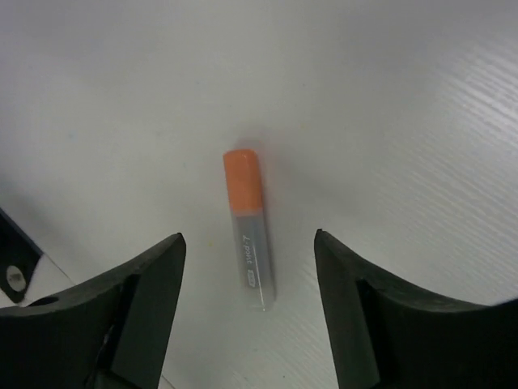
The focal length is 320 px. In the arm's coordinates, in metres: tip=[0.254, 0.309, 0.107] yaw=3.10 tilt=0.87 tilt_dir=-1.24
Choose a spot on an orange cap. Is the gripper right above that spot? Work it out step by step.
Orange cap: pixel (241, 164)
Going straight down, the gripper lands at: (299, 215)
Gap right in the image ≈ -0.036 m
Gap up in the image ≈ 0.036 m
Image right, in the arm's axes = (cos(yaw), sin(yaw)) = (cos(3.10), sin(3.10)) = (-0.999, 0.042)
Image up, in the arm's axes = (-sin(yaw), cos(yaw)) = (-0.042, -0.999)
Move = gap right · image right + gap up · image up = -0.036 · (-0.999, 0.042) + 0.036 · (-0.042, -0.999) = (0.034, -0.037) m
Target = tip + move = (0.254, 0.309) + (0.034, -0.037) = (0.288, 0.272) m
Distance to move = √(0.034² + (-0.037)²) = 0.050 m
Lined up (within 0.02 m)? 0.050 ≥ 0.02, so no
